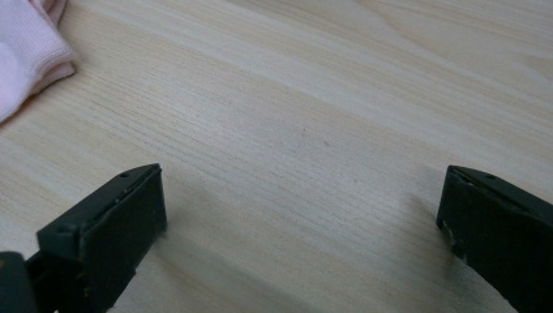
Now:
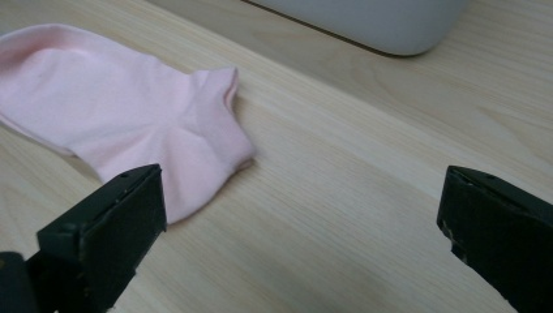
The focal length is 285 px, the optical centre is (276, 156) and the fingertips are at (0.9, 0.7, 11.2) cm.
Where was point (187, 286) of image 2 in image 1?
out of view
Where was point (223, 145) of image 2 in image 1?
[24, 44]
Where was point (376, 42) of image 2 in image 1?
out of view
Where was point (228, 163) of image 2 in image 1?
[30, 65]
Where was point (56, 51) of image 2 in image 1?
out of view
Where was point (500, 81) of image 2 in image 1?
out of view
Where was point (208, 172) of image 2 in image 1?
[7, 81]
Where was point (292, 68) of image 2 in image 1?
out of view
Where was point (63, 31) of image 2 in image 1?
out of view
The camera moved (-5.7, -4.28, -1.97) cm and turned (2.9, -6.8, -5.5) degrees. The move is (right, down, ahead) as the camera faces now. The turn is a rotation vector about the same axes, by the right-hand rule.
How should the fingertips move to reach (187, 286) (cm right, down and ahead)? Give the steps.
Match in image 1: out of view, so can't triangulate
Depth by eye ≈ 12.9 cm
Right of the camera = (x − centre x) × depth / focal length = (187 − 276) × 12.9 / 285 = -4.0 cm
Down from the camera = (y − centre y) × depth / focal length = (286 − 156) × 12.9 / 285 = 5.9 cm
From the fingertips = (right, down, depth) − fingertips = (-4.0, 5.9, 12.9) − (0.9, 0.7, 11.2) = (-4.9, 5.2, 1.7) cm
Would the fingertips close on that exact spot? no
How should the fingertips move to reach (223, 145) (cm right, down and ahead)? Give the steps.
Match in image 1: (24, 44)
Lens distortion: small
With the camera's turn undone = (24, 44) rotated by (-2.9, 6.8, 5.5) degrees = (92, 50)
Disparity in x = 92 − 223 = -131 px
Pixels from centre = 92 − 276 = -184 px
Depth = (focal length × move right − pixels from centre × move ahead) / disparity = (285 × (-5.7) − (-184) × (-1.97)) / (-131) = (-1624.5 − 362.48) / (-131) = -1986.98 / (-131) = 15.2 cm
Right of the camera = (x − centre x) × depth / focal length = (223 − 276) × 15.2 / 285 = -2.8 cm
Down from the camera = (y − centre y) × depth / focal length = (145 − 156) × 15.2 / 285 = -0.6 cm
From the fingertips = (right, down, depth) − fingertips = (-2.8, -0.6, 15.2) − (0.9, 0.7, 11.2) = (-3.7, -1.3, 4.0) cm
Would the fingertips close on that exact spot? no
